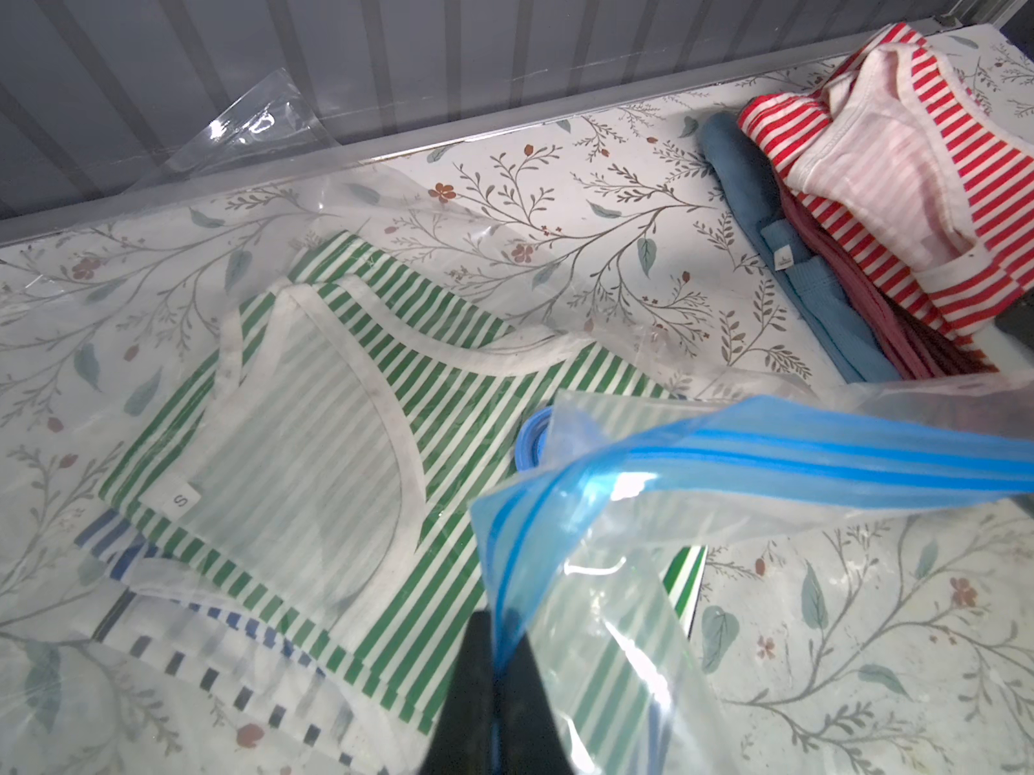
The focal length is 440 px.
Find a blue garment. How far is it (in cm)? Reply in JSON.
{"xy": [809, 283], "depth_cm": 29.0}
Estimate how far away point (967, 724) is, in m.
0.219
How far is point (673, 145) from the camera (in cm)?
35.2
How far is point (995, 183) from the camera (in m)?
0.270
